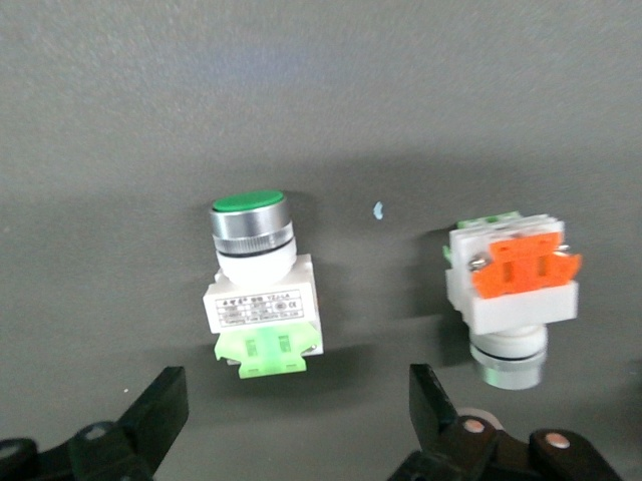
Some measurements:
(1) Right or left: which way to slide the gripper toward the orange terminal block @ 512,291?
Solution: Right
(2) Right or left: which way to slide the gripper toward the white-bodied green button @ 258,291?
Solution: Left
